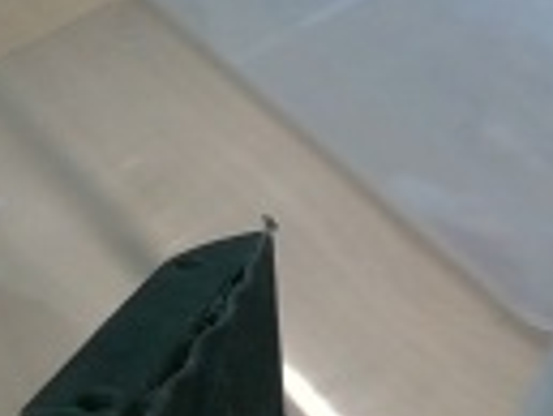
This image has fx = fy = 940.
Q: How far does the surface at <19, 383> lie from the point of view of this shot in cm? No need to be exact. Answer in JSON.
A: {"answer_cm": 30}
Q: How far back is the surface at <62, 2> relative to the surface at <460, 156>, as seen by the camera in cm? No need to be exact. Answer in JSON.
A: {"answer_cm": 10}
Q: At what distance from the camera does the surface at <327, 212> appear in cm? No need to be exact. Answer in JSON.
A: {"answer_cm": 32}
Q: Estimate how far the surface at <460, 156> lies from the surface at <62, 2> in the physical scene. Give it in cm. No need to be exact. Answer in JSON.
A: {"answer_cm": 19}
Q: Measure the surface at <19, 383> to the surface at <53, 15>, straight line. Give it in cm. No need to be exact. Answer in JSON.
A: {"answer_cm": 18}
